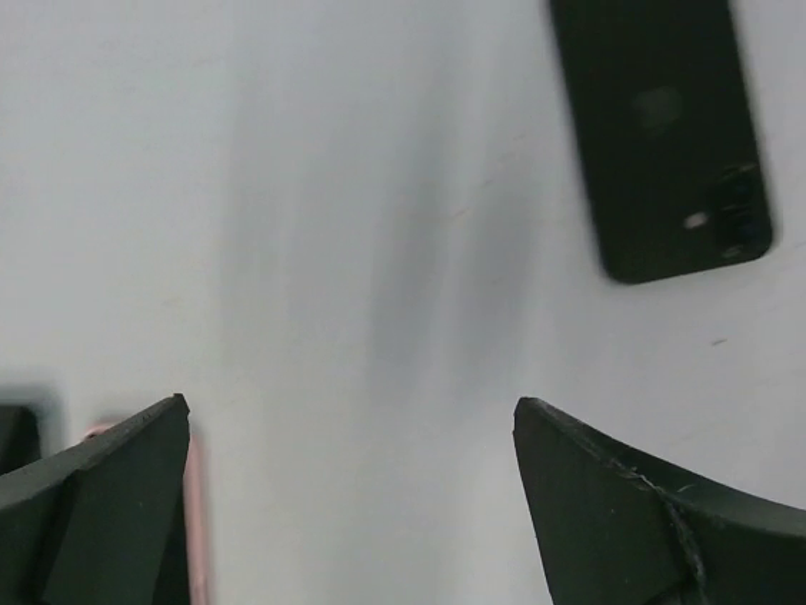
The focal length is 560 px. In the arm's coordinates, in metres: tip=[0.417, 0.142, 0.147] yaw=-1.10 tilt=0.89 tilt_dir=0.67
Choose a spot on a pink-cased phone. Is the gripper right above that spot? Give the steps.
Pink-cased phone: pixel (195, 485)
Spot straight below the gripper: (417, 375)
Error right in the image ≈ -0.122 m
Error up in the image ≈ -0.061 m
Image right, in the arm's axes = (cos(yaw), sin(yaw)) = (cos(-1.10), sin(-1.10)) = (0.454, -0.891)
Image up, in the arm's axes = (-sin(yaw), cos(yaw)) = (0.891, 0.454)
Move = error right * image right + error up * image up = -0.122 * (0.454, -0.891) + (-0.061) * (0.891, 0.454) = (-0.110, 0.081) m
Goal = tip + move = (0.417, 0.142) + (-0.110, 0.081) = (0.307, 0.223) m
Length of the move = sqrt((-0.110)^2 + 0.081^2) = 0.137 m
Lined up (within 0.02 m)? 0.137 >= 0.02, so no
